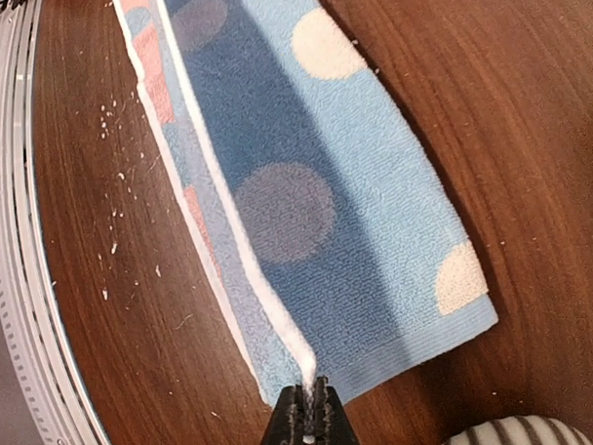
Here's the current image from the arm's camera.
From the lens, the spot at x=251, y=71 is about 16.2 centimeters away.
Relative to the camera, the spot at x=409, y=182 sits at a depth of 13.7 centimeters.
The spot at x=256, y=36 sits 16.3 centimeters from the camera.
